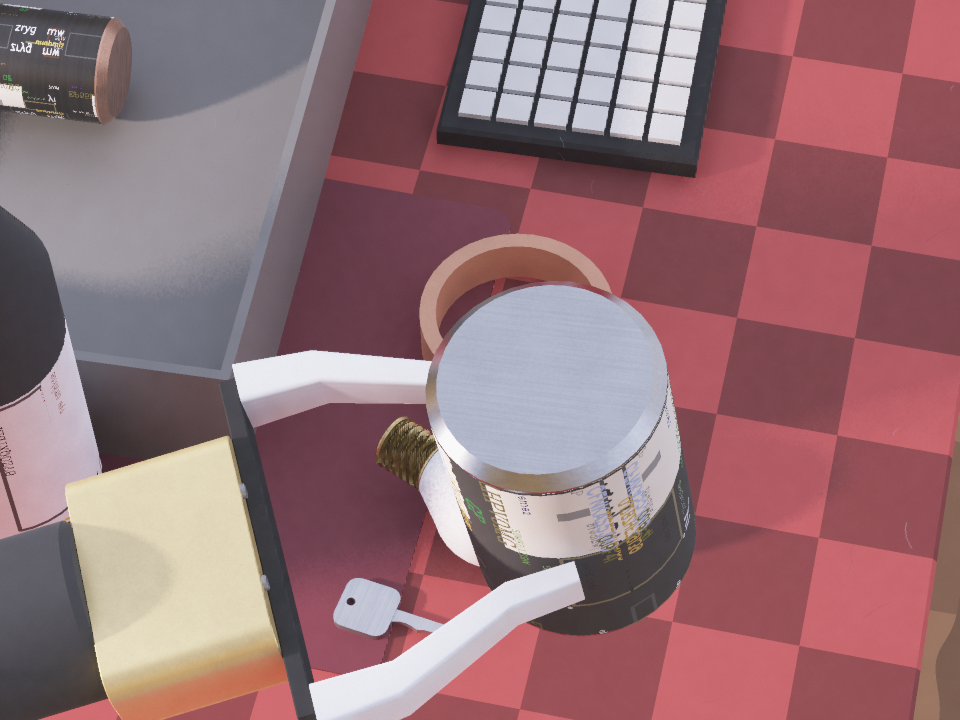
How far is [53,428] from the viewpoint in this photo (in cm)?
108.2

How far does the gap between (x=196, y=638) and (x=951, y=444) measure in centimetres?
50.5

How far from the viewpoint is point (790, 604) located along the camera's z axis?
3.816 feet

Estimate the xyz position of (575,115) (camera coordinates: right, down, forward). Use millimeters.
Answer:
(47, -121, 1305)

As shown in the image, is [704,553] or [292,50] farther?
[292,50]

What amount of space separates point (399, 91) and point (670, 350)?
0.685 feet

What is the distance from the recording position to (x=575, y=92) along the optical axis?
131.8 centimetres

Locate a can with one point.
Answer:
[566,449]

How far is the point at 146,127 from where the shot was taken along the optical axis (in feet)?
4.338

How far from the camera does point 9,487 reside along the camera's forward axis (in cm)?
109.4

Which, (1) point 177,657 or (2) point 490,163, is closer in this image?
(1) point 177,657

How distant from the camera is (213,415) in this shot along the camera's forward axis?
117.0 cm

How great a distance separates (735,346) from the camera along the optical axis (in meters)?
1.244

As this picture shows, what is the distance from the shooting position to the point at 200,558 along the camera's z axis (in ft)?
2.702

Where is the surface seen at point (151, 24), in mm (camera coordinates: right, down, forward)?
(-170, -173, 1362)

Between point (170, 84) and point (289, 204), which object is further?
point (170, 84)

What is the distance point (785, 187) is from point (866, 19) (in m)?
0.121

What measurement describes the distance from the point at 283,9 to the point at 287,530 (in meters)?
0.314
